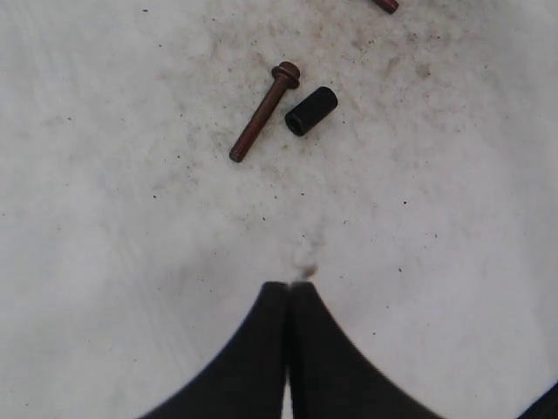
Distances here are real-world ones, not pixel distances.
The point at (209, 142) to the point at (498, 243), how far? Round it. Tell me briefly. They're about 9 in apart.
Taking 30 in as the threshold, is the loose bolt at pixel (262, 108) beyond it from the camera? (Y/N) N.
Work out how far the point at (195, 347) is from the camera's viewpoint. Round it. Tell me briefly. About 9 in from the camera.
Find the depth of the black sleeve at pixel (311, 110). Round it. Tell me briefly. About 11 in.
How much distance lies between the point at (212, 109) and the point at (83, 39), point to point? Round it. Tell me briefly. I'd say 3 in.
